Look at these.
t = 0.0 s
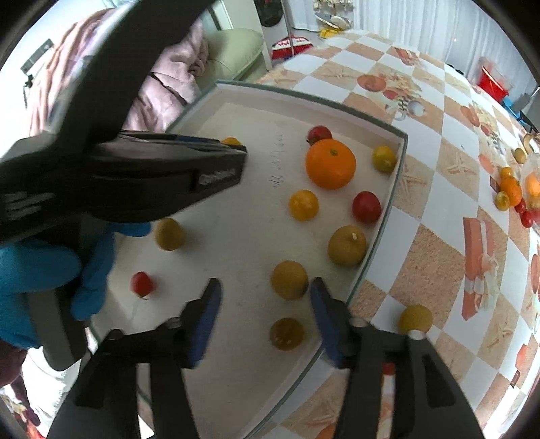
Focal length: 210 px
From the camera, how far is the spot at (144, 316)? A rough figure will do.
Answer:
Maybe 153 millimeters.
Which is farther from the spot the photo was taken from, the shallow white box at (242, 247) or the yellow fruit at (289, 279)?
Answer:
I'd go with the shallow white box.
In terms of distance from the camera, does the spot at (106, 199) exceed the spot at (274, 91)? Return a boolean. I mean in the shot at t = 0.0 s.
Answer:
False
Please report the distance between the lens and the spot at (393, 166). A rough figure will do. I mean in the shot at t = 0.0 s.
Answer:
The depth is 142 millimeters.
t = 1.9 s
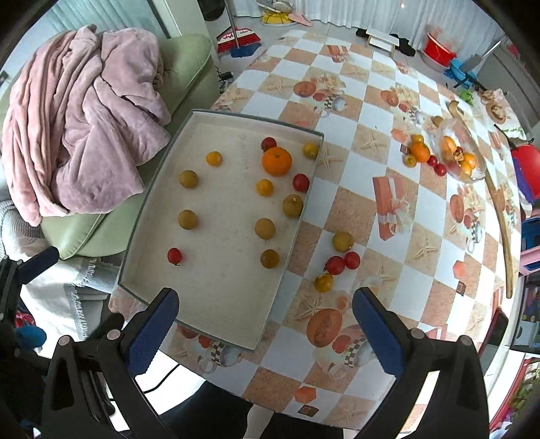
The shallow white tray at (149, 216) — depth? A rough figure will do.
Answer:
I'd say 267 millimeters.
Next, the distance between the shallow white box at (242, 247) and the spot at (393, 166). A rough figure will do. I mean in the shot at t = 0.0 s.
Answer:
Straight line: 139 millimeters.
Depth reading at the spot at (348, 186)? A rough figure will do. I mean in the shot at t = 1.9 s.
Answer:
It's about 266 millimeters away.
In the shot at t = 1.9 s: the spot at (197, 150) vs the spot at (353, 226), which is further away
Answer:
The spot at (197, 150), by depth.
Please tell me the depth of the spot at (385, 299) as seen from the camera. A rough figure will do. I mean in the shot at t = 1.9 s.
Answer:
Roughly 228 millimeters.
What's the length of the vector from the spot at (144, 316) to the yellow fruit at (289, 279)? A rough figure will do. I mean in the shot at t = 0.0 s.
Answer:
Estimated: 135 millimeters.
